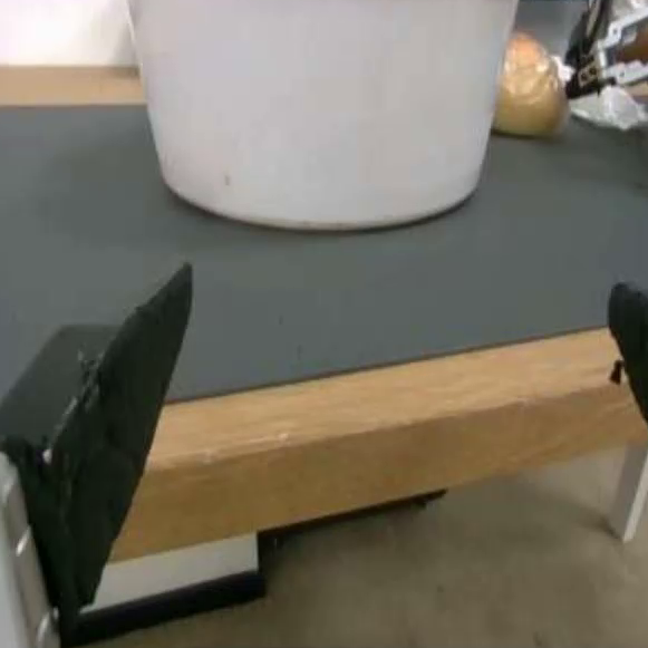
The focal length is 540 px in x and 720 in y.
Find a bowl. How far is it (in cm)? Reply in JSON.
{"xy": [319, 85], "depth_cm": 23.7}
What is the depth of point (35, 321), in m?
0.20
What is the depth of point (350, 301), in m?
0.23
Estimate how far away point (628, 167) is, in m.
0.40
